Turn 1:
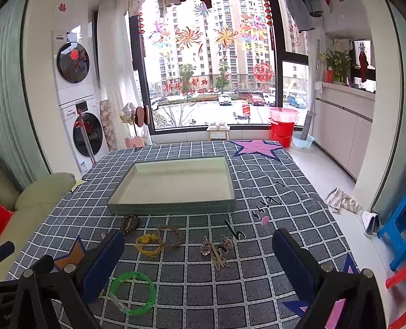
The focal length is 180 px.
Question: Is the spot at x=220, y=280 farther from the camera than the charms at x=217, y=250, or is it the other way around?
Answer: the charms at x=217, y=250

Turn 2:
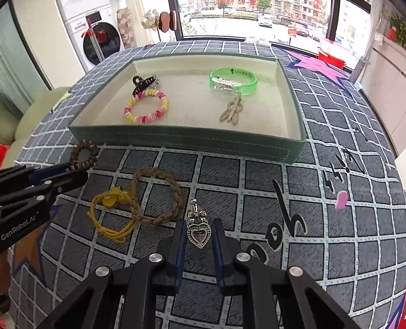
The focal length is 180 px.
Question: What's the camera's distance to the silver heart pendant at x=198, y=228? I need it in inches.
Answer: approx. 4.8 inches

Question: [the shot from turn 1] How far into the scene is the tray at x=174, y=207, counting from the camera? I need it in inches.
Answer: approx. 13.6 inches

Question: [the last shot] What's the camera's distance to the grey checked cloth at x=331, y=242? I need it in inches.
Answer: approx. 4.5 inches

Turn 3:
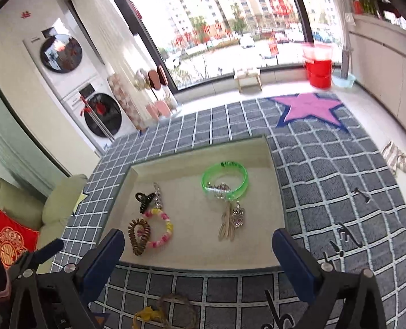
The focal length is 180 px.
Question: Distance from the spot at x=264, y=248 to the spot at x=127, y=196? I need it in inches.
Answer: approx. 11.0 inches

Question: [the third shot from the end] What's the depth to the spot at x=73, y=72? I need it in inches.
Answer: approx. 49.2 inches

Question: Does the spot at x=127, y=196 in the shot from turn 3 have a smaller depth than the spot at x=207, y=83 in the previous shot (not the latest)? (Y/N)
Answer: N

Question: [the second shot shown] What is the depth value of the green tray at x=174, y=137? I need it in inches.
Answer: approx. 6.7 inches

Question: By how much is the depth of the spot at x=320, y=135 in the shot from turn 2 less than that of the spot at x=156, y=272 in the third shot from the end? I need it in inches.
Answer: 1.9 inches

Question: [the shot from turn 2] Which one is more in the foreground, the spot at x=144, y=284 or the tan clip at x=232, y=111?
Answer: the spot at x=144, y=284

